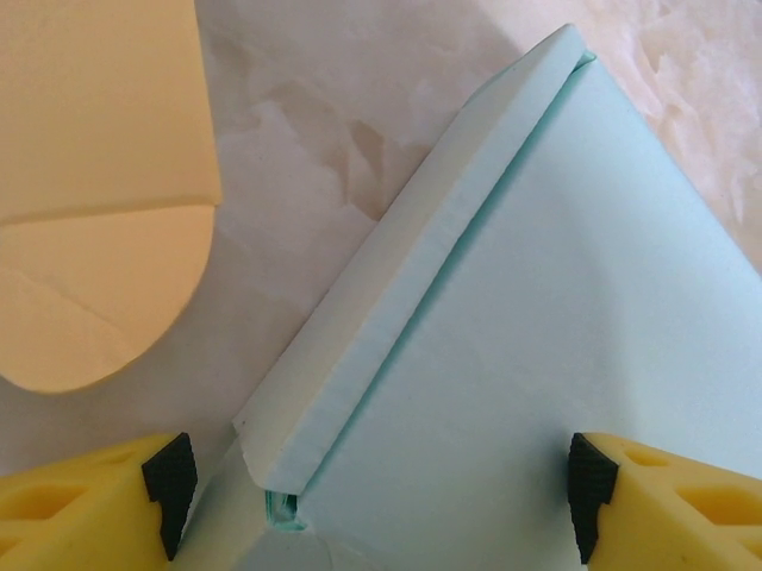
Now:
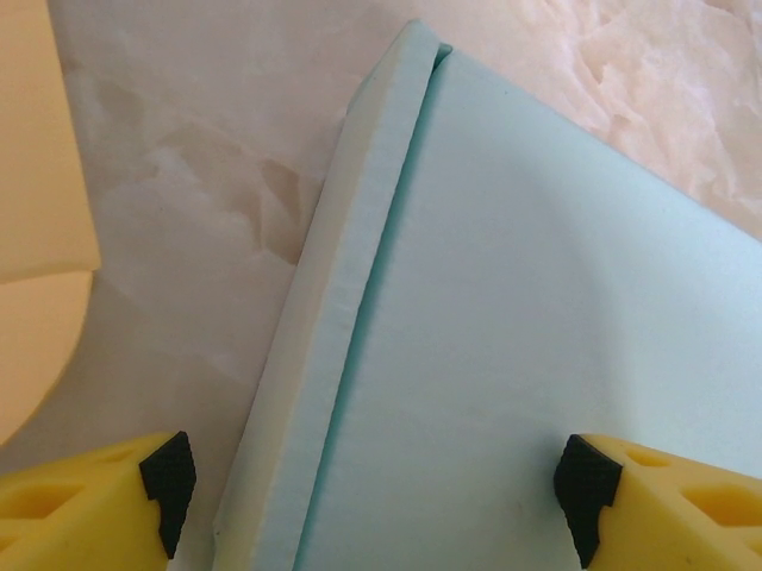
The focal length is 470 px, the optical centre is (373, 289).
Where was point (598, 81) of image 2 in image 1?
[654, 70]
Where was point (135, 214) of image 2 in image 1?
[238, 161]
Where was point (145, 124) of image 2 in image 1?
[251, 77]
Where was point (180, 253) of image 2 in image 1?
[276, 202]
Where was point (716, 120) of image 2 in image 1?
[761, 116]
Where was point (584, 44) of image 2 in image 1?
[644, 33]
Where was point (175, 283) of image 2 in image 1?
[271, 229]
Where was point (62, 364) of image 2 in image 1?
[193, 286]
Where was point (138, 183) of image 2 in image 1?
[243, 133]
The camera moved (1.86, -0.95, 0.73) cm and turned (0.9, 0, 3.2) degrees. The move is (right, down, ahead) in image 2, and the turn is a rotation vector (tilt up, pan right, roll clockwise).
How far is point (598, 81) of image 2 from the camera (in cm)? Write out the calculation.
In image 1: (654, 70)
Lens distortion: small
Without the rotation = (654, 70) rotated by (-0.9, 0, -3.2) degrees = (640, 64)
Shift in x = 640 - 598 = 42 px
Pixels from centre = 640 - 373 = 267 px
Depth = (focal length × move right - pixels from centre × move ahead) / shift = (470 × 1.86 - 267 × 0.73) / 42 = (874.2 - 194.91) / 42 = 679.29 / 42 = 16.2 cm
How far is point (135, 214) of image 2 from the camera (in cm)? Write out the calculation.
In image 1: (238, 161)
Lens distortion: small
Without the rotation = (238, 161) rotated by (-0.9, 0, -3.2) degrees = (232, 177)
Shift in x = 232 - 135 = 97 px
Pixels from centre = 232 - 373 = -141 px
Depth = (focal length × move right - pixels from centre × move ahead) / shift = (470 × 1.86 - (-141) × 0.73) / 97 = (874.2 - (-102.93)) / 97 = 977.13 / 97 = 10.1 cm
